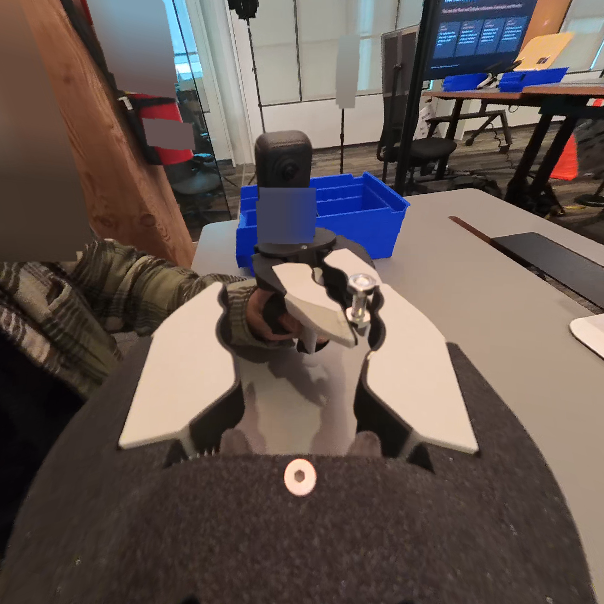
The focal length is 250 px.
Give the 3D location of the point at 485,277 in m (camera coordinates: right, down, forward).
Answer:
(0.301, -0.040, 0.415)

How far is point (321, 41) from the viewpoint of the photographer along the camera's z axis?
3813 millimetres

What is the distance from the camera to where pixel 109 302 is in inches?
13.26

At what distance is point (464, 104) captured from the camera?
4.289 meters

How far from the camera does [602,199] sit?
224.9 cm

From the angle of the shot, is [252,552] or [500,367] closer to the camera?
[252,552]

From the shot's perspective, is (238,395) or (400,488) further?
(238,395)

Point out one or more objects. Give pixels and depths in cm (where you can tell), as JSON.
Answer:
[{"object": "bolt", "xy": [359, 300], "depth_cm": 13.7}, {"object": "blue bin", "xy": [359, 209]}]

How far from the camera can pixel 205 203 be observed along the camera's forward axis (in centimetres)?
222.7

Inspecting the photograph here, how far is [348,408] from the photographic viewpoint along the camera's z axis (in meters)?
0.268

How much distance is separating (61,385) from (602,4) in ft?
25.907

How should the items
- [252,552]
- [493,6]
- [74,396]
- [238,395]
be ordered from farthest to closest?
[493,6], [74,396], [238,395], [252,552]

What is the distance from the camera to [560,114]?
1507mm

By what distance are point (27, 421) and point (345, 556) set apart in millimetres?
279

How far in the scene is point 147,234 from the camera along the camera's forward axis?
0.671 meters

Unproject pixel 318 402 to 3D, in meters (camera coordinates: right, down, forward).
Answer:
(0.018, 0.109, 0.275)

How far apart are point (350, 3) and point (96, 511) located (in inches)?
221.53

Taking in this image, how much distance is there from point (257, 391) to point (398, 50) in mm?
2099
